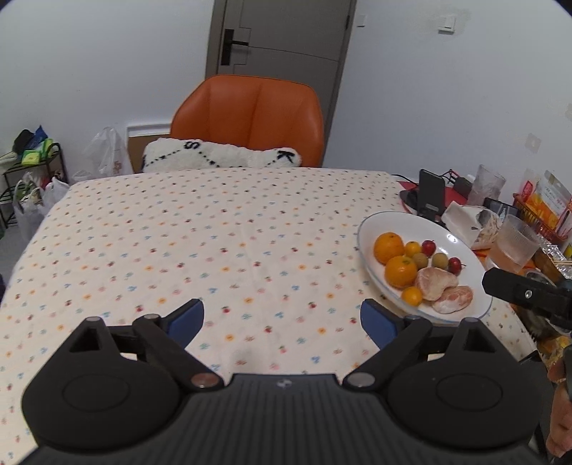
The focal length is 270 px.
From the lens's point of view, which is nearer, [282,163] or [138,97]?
[282,163]

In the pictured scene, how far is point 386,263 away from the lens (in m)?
0.317

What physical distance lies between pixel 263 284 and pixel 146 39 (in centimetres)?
160.4

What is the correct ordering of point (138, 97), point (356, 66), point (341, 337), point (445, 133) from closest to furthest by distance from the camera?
point (341, 337)
point (445, 133)
point (138, 97)
point (356, 66)

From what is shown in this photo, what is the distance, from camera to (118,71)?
1099mm

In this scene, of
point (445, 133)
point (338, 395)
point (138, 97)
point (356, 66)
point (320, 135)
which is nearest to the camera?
point (338, 395)

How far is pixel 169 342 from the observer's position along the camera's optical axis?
7.7 centimetres

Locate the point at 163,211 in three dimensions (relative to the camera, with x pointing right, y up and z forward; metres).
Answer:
(-0.174, 0.040, 0.358)

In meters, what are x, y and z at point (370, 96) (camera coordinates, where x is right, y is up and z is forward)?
(0.492, 0.806, 1.298)

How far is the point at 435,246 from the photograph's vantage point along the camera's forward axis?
0.347 metres

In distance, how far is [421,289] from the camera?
26.9 cm

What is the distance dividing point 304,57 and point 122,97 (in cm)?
115.4

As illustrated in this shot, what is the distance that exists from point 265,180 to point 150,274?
28.0 centimetres

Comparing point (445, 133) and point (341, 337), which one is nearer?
point (341, 337)

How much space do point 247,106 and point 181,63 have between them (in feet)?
2.986

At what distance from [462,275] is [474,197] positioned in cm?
28.9

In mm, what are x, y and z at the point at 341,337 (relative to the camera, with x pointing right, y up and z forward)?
(56, -95, 242)

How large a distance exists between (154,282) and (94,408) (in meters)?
0.241

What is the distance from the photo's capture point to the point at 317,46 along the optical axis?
1.359m

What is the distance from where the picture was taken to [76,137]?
1.225 metres

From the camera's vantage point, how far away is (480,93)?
2.177 feet

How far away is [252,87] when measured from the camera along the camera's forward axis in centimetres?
73.8

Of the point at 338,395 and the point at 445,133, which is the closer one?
the point at 338,395
